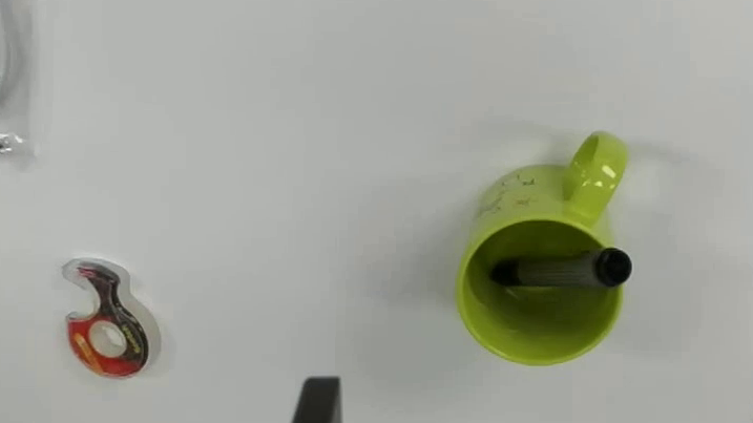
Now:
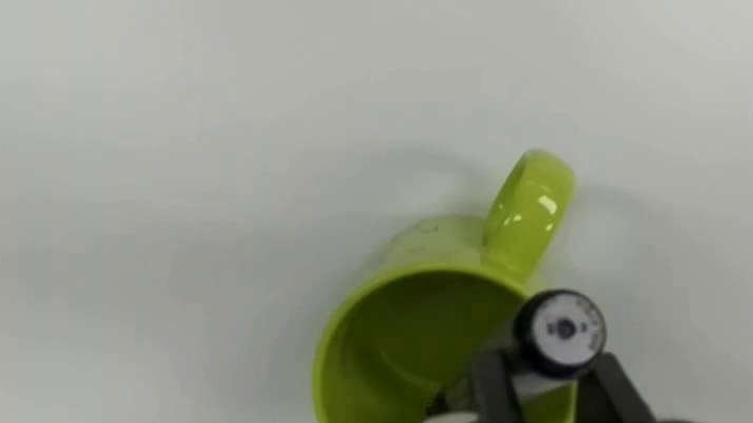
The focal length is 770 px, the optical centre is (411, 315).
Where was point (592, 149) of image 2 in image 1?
[642, 117]
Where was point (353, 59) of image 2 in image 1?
[474, 61]
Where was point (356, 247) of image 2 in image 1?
[476, 189]
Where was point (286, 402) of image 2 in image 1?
[427, 296]
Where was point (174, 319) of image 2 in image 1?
[350, 241]
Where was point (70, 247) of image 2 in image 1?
[278, 194]
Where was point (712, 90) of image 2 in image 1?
[728, 74]
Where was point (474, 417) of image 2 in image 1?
on the gripper
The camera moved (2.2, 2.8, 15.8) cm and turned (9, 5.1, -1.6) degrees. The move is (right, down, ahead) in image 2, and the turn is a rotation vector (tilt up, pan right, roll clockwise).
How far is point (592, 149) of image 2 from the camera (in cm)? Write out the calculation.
In image 1: (642, 117)
Lens distortion: small
With the camera's turn undone = (642, 117) rotated by (-9, -5.1, 1.6) degrees = (567, 250)
Disparity in y = 250 - 149 = 101 px
Pixels from centre = 250 - 315 = -65 px
Depth = (focal length * move down - pixels from centre * move ahead) / disparity = (770 * 2.8 - (-65) * 15.8) / 101 = (2156 - (-1027)) / 101 = 3183 / 101 = 31.5 cm
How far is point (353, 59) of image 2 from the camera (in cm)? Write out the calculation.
In image 1: (474, 61)
Lens distortion: small
With the camera's turn undone = (474, 61) rotated by (-9, -5.1, 1.6) degrees = (409, 191)
Disparity in y = 191 - 59 = 132 px
Pixels from centre = 191 - 315 = -124 px
Depth = (focal length * move down - pixels from centre * move ahead) / disparity = (770 * 2.8 - (-124) * 15.8) / 132 = (2156 - (-1959.2)) / 132 = 4115.2 / 132 = 31.2 cm
